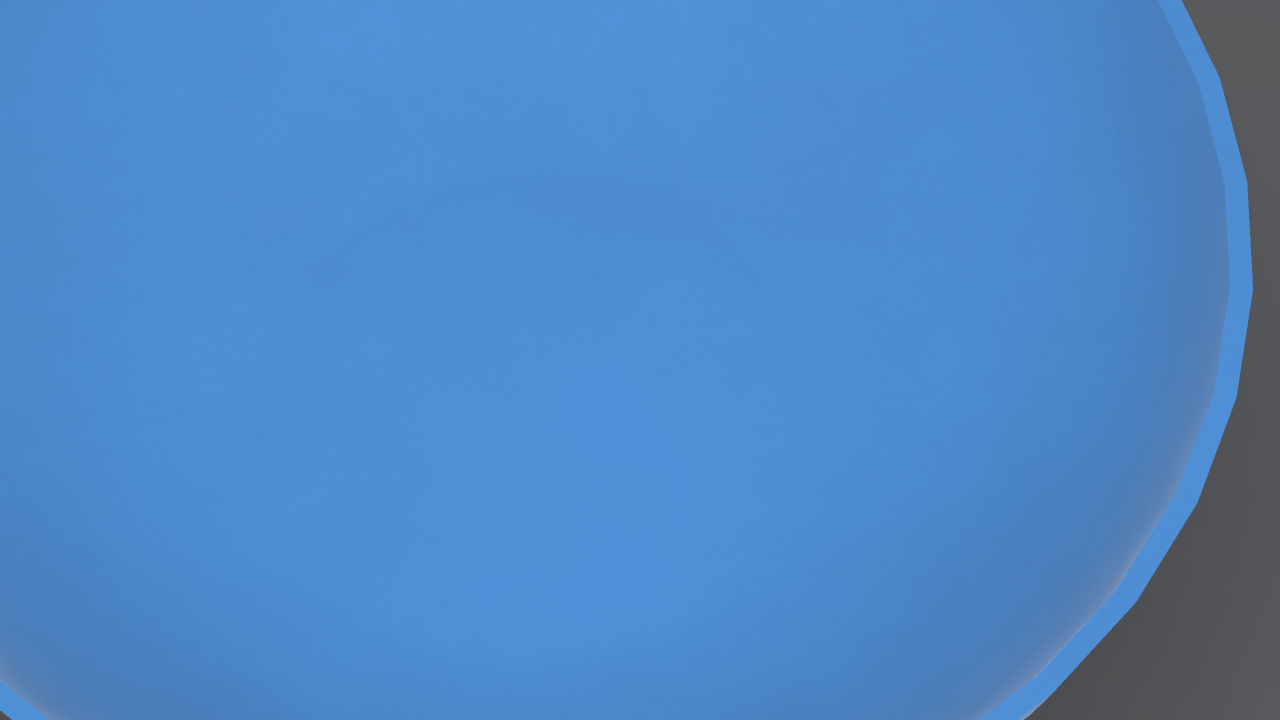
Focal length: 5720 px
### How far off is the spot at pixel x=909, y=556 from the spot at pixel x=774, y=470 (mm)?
They're about 24mm apart.

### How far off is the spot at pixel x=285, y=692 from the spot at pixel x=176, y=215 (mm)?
They're about 77mm apart.

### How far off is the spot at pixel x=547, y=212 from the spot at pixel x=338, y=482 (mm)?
They're about 52mm apart.

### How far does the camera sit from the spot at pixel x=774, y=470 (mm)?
Somewhere near 783mm.

